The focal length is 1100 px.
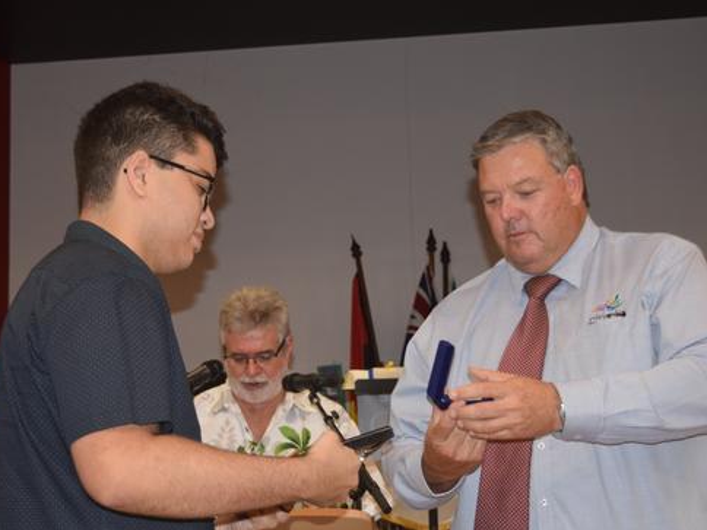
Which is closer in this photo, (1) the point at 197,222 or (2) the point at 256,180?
(1) the point at 197,222

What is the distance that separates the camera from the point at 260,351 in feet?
15.5

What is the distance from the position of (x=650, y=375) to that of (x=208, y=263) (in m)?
6.50

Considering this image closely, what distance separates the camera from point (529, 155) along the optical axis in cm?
264

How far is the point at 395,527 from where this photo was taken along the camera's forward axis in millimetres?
4383

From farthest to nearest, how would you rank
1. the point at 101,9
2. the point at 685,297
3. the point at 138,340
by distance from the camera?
1. the point at 101,9
2. the point at 685,297
3. the point at 138,340

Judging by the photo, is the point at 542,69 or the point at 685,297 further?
the point at 542,69

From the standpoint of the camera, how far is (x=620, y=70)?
27.3 feet

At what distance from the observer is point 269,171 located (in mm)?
8530

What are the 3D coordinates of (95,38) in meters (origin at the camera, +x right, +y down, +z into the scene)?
(-1.96, -1.72, 8.32)

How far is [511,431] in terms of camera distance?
84.6 inches

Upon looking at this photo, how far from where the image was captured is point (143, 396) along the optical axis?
1.69 metres

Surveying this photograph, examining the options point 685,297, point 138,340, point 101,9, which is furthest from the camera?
point 101,9

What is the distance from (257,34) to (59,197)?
204cm

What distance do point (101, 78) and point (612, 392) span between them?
723cm

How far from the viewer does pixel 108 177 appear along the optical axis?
6.30 ft

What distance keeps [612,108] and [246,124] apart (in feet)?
9.13

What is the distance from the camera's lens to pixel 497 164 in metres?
2.66

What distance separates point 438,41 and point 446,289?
1.98 m

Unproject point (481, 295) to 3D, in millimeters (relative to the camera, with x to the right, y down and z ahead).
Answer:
(313, 75, 2715)

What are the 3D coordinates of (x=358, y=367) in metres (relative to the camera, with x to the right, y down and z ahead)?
(0.04, 0.72, 7.74)

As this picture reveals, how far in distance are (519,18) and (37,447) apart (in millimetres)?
7016

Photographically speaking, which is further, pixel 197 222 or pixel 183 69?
pixel 183 69
